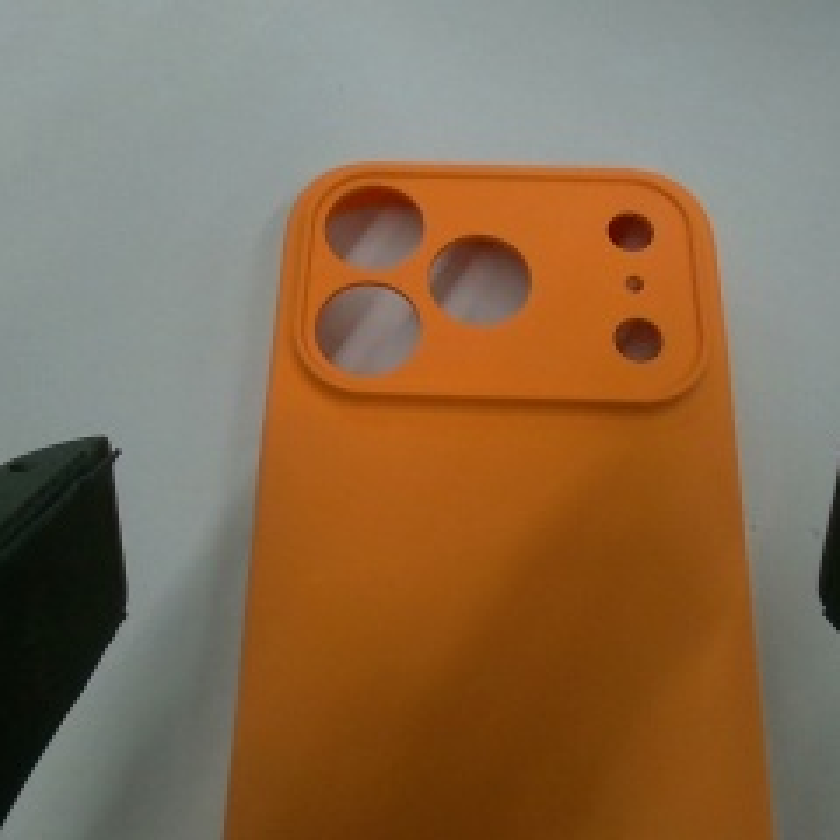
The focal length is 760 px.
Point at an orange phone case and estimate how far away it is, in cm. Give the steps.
Position in the image: (498, 691)
Edge pixels: (260, 502), (740, 502)
Apparent size = 740 - 260 = 480 px
True size ≈ 7.3 cm
Depth = focal length * true size / apparent size = 760 * 7.3 / 480 = 11.6 cm
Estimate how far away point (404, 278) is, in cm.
12.8
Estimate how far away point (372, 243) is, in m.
0.14
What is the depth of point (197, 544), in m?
0.13
